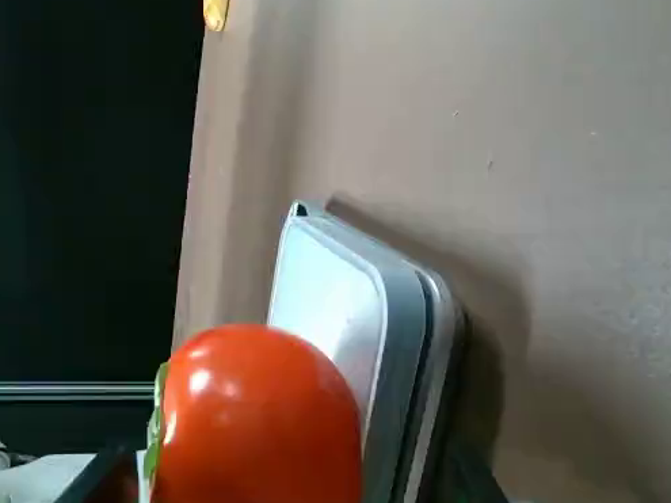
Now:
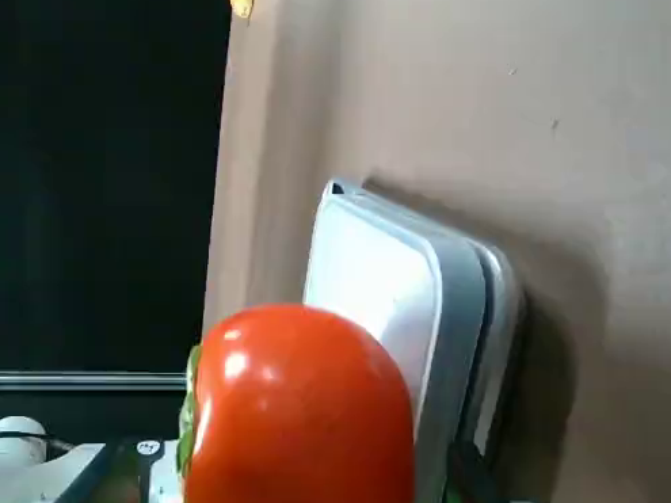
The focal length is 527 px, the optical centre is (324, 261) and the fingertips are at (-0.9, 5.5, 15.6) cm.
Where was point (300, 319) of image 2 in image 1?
[259, 339]
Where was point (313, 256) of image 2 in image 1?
[277, 275]
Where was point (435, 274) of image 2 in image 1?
[382, 298]
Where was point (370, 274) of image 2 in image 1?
[327, 295]
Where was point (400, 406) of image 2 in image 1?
[349, 418]
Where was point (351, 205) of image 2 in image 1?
[312, 228]
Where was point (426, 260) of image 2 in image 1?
[374, 285]
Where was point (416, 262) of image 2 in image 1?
[366, 286]
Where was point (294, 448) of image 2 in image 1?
[249, 456]
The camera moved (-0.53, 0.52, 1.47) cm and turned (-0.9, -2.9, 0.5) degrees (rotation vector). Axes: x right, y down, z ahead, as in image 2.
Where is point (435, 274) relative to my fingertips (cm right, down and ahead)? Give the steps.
In image 1: (382, 298)
Lens distortion: small
With the camera's turn undone = (382, 298) rotated by (0.9, 2.9, -0.5) degrees = (409, 289)
Shift in x = 409 - 435 = -26 px
Pixels from centre = 409 - 324 = 85 px
Depth = (focal length * move right - pixels from centre * move ahead) / shift = (527 * (-0.53) - 85 * 1.47) / (-26) = (-279.31 - 124.95) / (-26) = -404.26 / (-26) = 15.5 cm
Right of the camera = (x - centre x) * depth / focal length = (435 - 324) * 15.5 / 527 = 3.3 cm
Down from the camera = (y - centre y) * depth / focal length = (274 - 261) * 15.5 / 527 = 0.4 cm
From the fingertips = (right, down, depth) - fingertips = (3.3, 0.4, 15.5) - (-0.9, 5.5, 15.6) = (4.2, -5.1, -0.1) cm
If I closed now, would that point be between the fingertips? no
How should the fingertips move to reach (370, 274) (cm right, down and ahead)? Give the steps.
In image 1: (327, 295)
Lens distortion: small
With the camera's turn undone = (327, 295) rotated by (0.9, 2.9, -0.5) degrees = (354, 287)
Shift in x = 354 - 370 = -16 px
Pixels from centre = 354 - 324 = 30 px
Depth = (focal length * move right - pixels from centre * move ahead) / shift = (527 * (-0.53) - 30 * 1.47) / (-16) = (-279.31 - 44.1) / (-16) = -323.41 / (-16) = 20.2 cm
Right of the camera = (x - centre x) * depth / focal length = (370 - 324) * 20.2 / 527 = 1.8 cm
Down from the camera = (y - centre y) * depth / focal length = (274 - 261) * 20.2 / 527 = 0.5 cm
From the fingertips = (right, down, depth) - fingertips = (1.8, 0.5, 20.2) - (-0.9, 5.5, 15.6) = (2.7, -5.0, 4.6) cm
If I closed now, would that point be between the fingertips? no
